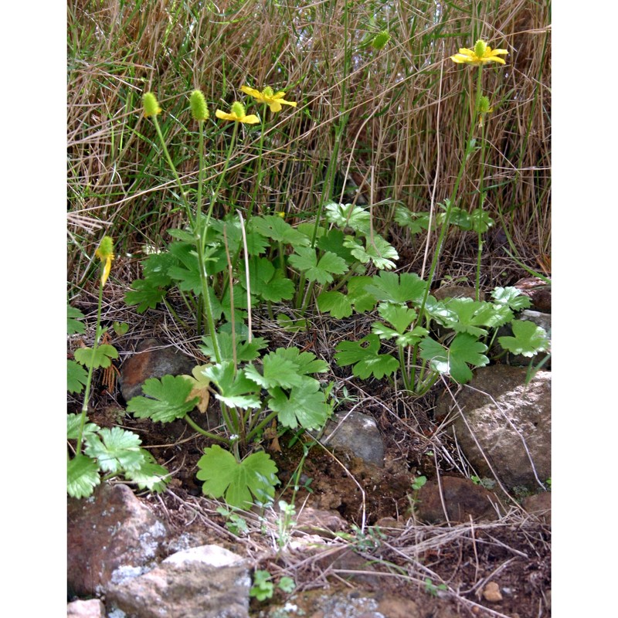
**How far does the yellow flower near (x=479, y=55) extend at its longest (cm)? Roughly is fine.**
5 cm.

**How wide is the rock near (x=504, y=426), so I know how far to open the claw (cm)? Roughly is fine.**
13 cm.

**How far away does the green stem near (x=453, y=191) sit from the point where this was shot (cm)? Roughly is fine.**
92 cm.

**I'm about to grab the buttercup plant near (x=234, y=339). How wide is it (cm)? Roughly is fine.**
19 cm.

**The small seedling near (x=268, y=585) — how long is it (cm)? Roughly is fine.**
4 cm.

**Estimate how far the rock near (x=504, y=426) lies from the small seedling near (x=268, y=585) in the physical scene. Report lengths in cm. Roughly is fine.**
31 cm.

